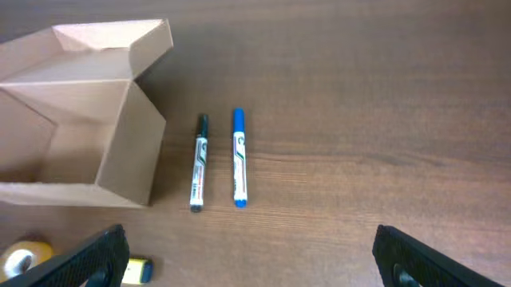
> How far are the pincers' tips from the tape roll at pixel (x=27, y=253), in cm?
37.9 cm.
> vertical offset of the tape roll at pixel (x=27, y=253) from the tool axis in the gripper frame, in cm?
19.1 cm down.
